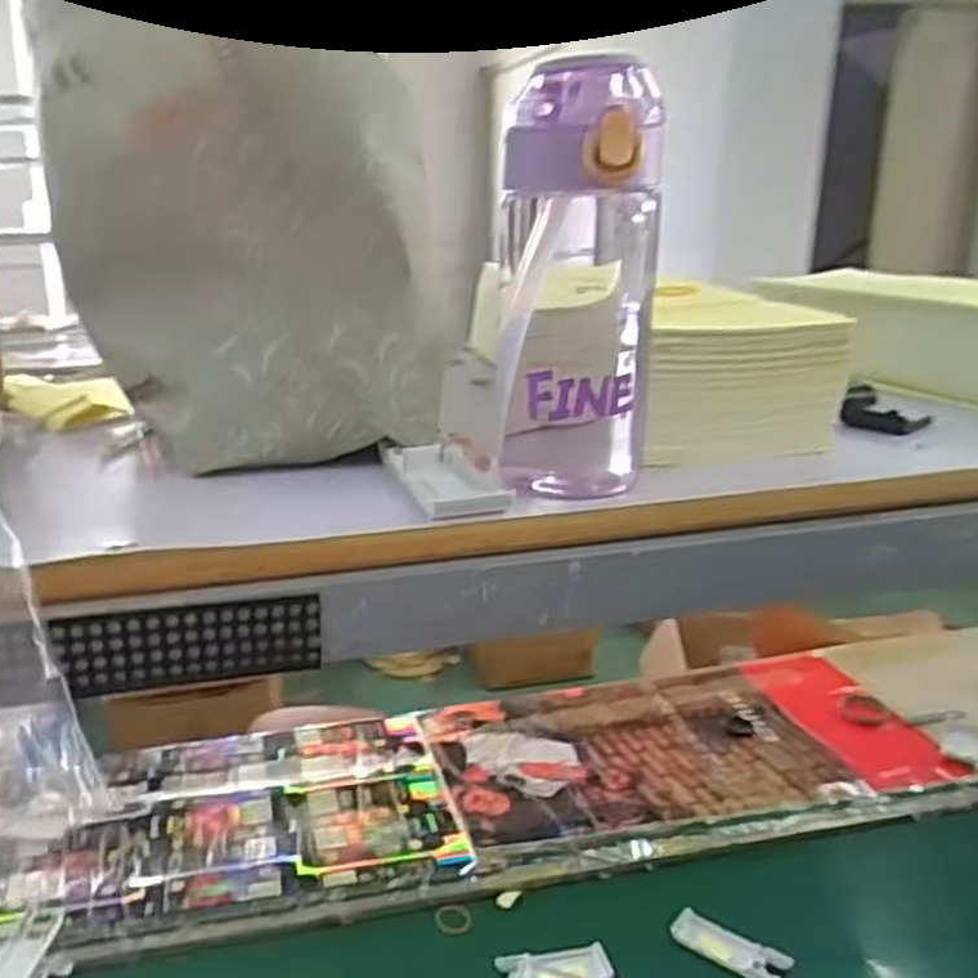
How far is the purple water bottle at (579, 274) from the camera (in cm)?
41.8
